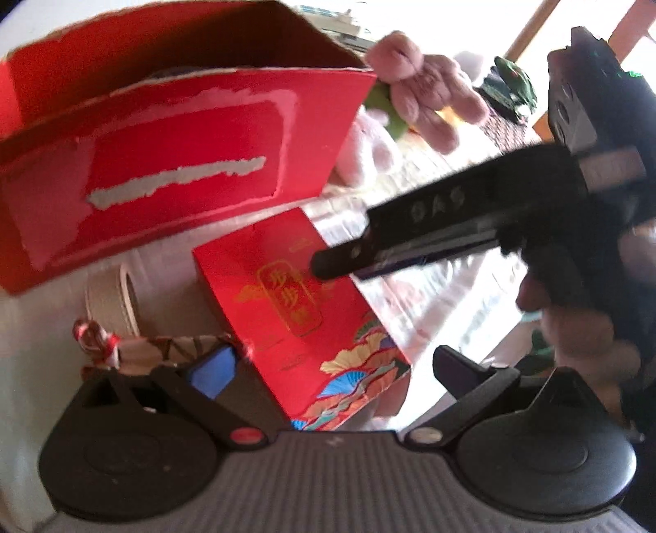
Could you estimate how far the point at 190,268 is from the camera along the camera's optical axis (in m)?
0.198

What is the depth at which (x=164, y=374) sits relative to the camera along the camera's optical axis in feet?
0.271

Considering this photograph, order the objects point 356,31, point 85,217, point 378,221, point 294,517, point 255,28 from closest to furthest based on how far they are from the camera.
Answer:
point 294,517 < point 378,221 < point 85,217 < point 255,28 < point 356,31

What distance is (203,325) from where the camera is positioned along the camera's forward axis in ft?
0.604

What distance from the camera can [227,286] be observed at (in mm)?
155

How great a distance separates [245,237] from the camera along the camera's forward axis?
170 millimetres

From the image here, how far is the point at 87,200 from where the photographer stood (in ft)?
0.417

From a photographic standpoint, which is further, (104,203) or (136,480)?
(104,203)

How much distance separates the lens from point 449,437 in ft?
0.190

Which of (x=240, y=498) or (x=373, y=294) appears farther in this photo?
(x=373, y=294)

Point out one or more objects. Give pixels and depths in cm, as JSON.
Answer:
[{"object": "small box", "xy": [295, 295], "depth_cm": 16.2}]

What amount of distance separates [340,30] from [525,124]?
94.5 centimetres

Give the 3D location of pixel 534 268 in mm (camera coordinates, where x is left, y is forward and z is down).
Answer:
(-87, 115, -2)

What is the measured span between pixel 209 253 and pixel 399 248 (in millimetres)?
106

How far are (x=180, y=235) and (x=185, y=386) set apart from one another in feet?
0.523

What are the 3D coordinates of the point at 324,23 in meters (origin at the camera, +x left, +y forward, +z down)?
(0.027, 0.499, -0.539)

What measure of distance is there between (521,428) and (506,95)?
1.306 meters

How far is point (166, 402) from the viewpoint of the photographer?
0.076m
